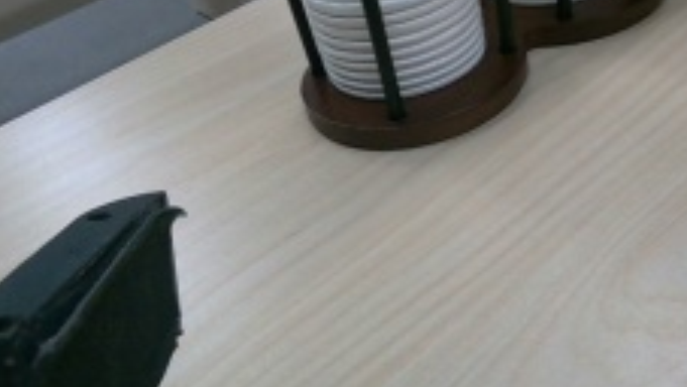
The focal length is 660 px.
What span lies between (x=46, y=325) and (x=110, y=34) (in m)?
1.991

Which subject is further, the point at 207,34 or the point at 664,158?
the point at 207,34

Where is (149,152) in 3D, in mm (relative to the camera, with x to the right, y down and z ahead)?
(-92, -20, 324)

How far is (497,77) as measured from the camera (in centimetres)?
27.4

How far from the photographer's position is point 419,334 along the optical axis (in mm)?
199

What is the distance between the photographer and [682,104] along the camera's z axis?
24.8 centimetres

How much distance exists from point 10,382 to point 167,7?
2.006 m

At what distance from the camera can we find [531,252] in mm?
211

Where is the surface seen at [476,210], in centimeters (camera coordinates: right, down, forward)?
(4.8, 0.6, 23.3)

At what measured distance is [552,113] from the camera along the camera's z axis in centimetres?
26.5

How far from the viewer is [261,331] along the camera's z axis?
0.709ft

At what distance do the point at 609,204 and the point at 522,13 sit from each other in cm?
13.1

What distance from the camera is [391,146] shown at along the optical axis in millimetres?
272

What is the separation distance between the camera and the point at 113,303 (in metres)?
0.078

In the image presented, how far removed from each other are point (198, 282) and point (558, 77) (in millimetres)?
175

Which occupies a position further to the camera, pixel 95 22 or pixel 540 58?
pixel 95 22

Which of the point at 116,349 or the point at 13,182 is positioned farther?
the point at 13,182

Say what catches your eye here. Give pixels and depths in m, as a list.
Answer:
- rack [419,107]: 0.271 m
